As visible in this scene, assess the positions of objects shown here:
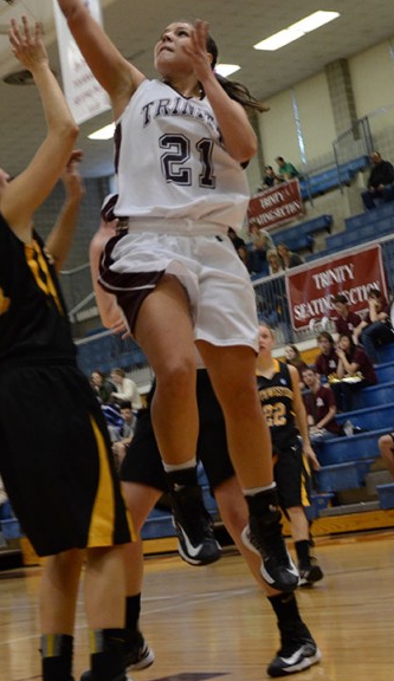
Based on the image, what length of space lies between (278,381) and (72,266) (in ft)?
63.1

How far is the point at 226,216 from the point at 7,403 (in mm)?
845

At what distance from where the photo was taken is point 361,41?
69.1 feet

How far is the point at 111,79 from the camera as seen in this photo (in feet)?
11.4

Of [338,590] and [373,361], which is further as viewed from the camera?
[373,361]

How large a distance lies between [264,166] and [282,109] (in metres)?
1.15

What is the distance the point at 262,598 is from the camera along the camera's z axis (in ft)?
19.2

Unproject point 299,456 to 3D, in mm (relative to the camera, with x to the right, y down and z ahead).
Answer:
(586, 663, 6910)

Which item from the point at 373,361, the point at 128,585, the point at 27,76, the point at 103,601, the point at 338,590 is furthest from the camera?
the point at 27,76

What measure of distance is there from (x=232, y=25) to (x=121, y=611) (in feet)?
54.8

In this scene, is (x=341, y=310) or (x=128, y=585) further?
(x=341, y=310)

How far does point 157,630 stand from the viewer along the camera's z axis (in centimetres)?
504

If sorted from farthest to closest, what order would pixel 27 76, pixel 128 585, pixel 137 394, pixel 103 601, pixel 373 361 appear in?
pixel 27 76
pixel 137 394
pixel 373 361
pixel 128 585
pixel 103 601

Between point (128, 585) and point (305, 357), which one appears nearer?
point (128, 585)

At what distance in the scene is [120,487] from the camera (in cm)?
290

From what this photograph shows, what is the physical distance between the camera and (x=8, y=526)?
15.3m

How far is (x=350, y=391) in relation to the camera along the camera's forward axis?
12295 mm

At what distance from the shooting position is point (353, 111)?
21.8m

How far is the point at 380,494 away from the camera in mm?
9976

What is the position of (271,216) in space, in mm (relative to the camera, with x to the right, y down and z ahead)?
(1258, -2086, 20307)

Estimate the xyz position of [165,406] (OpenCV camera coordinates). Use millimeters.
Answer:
(-84, 173, 3186)

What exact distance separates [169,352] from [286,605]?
0.78 meters

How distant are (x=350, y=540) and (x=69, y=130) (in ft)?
22.8
